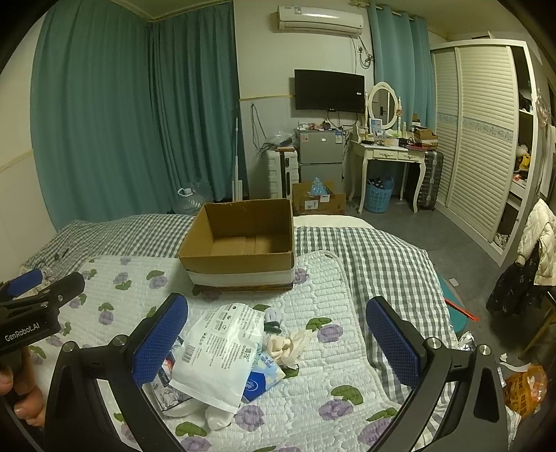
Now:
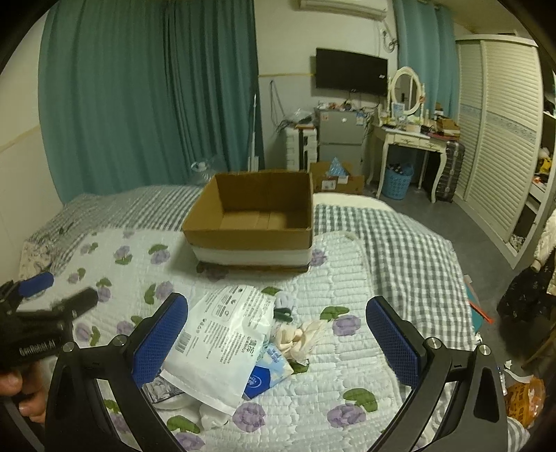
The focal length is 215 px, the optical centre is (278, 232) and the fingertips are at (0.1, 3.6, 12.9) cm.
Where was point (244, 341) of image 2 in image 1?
[240, 349]
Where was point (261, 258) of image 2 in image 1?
[249, 279]
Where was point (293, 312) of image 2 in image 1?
[281, 325]
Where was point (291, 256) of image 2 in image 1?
[276, 276]
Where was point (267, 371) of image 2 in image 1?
[262, 375]
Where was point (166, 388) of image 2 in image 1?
[175, 395]
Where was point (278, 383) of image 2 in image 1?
[273, 386]
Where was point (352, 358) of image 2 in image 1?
[337, 361]
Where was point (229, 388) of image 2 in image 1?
[231, 390]
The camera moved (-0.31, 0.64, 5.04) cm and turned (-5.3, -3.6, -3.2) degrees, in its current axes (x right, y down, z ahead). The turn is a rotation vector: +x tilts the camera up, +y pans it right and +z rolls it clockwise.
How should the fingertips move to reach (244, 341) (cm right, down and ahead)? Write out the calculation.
In image 1: (240, 349)
Lens distortion: too large to triangulate
Depth: about 22.1 cm
Right of the camera: about -3.9 cm
Down from the camera: about 12.4 cm
Offset = (right, down, depth) - fingertips = (-3.9, 12.4, 22.1) - (0.1, 3.6, 12.9) = (-4.0, 8.8, 9.2) cm
Between the fingers? no
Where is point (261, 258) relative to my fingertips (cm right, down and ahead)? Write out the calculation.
In image 1: (249, 279)
Lens distortion: small
Without the rotation = (249, 279) rotated by (5.3, 3.6, 3.2) degrees = (261, 257)
Shift in y = 257 - 258 = -1 px, too small to triangulate
Depth: about 36.5 cm
Right of the camera = (x - centre x) * depth / focal length = (261 - 278) * 36.5 / 215 = -2.9 cm
Down from the camera = (y - centre y) * depth / focal length = (258 - 232) * 36.5 / 215 = 4.4 cm
Offset = (right, down, depth) - fingertips = (-2.9, 4.4, 36.5) - (0.1, 3.6, 12.9) = (-3.0, 0.8, 23.6) cm
Between the fingers? no
